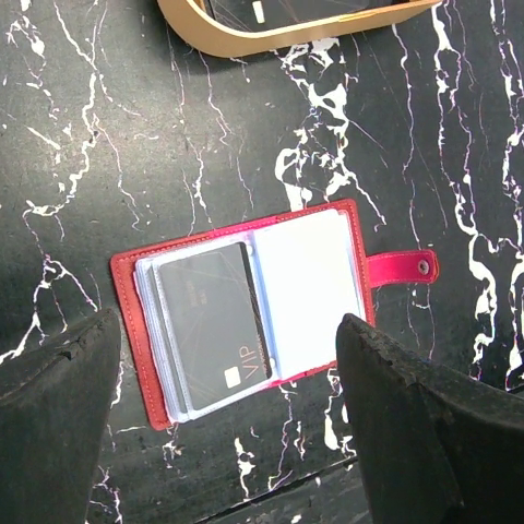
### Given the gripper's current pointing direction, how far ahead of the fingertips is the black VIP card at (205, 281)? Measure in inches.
3 in or so.

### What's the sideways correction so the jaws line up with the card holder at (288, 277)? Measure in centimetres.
For the card holder at (288, 277): 4 cm to the right.

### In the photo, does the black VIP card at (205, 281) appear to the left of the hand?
yes

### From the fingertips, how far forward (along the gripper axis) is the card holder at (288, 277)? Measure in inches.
4 in ahead.

